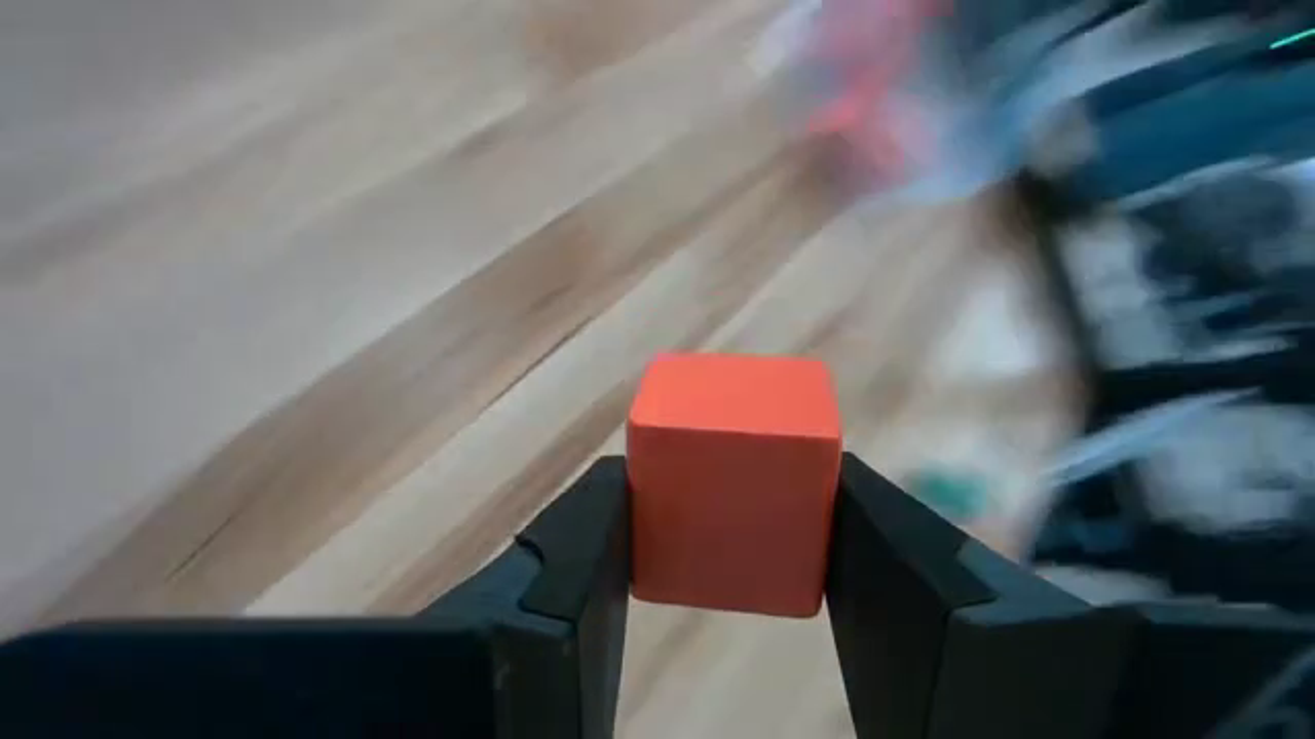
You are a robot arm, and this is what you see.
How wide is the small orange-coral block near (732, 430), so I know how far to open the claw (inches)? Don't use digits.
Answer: One inch
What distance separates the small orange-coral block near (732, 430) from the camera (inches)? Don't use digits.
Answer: Four inches
